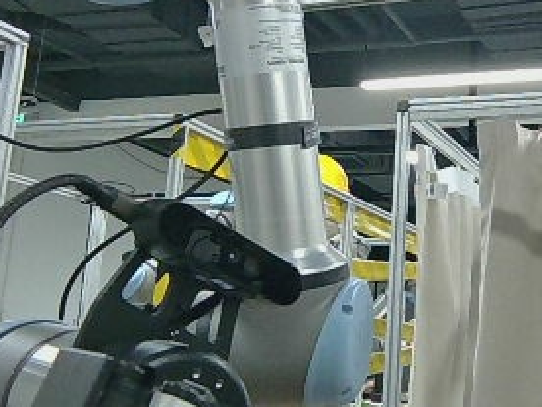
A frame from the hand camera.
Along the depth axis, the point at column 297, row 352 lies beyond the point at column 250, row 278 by 15.2 centimetres.
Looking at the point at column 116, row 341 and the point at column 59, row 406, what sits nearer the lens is the point at column 59, row 406.
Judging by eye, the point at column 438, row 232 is 234.5 centimetres from the camera.
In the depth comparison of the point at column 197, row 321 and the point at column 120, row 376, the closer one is the point at column 120, row 376.
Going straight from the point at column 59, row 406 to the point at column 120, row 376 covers 3.1 centimetres.
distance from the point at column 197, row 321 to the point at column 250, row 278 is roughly 3.6 centimetres
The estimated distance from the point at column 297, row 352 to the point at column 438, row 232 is 175.4 centimetres.
